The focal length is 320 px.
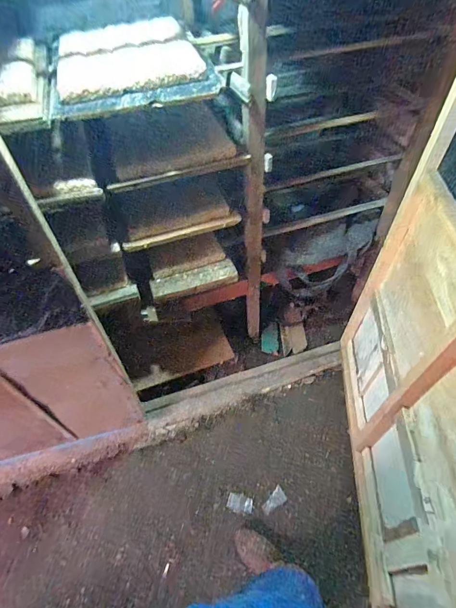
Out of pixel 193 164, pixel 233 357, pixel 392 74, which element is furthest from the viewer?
pixel 233 357

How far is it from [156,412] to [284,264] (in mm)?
914

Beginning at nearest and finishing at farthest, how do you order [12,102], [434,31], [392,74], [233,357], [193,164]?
[12,102] → [193,164] → [434,31] → [392,74] → [233,357]

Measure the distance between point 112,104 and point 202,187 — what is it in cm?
32.9

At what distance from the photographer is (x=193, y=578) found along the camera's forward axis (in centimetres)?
110.5

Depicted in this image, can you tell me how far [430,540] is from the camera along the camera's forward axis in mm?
775

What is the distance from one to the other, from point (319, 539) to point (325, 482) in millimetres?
196

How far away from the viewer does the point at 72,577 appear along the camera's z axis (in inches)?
44.64

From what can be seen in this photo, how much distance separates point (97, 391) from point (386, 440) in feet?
3.677

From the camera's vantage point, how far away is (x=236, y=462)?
4.502ft

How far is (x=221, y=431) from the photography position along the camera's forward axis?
1.463 metres

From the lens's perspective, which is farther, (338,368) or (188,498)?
(338,368)

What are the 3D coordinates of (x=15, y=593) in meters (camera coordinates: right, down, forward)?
(-0.723, 0.987, 1.101)

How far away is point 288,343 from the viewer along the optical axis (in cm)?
172.7

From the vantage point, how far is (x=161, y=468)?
1.356m

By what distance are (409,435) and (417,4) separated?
52.96 inches

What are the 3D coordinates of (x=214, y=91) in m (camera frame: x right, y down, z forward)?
(-0.030, -0.476, 0.723)

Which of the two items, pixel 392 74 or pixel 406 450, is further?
pixel 392 74

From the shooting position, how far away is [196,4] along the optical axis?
1.069m

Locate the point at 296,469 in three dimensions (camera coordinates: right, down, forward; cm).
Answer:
(28.5, 69.5, 135.6)

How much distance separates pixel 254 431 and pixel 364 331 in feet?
2.171

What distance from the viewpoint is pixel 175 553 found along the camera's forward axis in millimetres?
1155
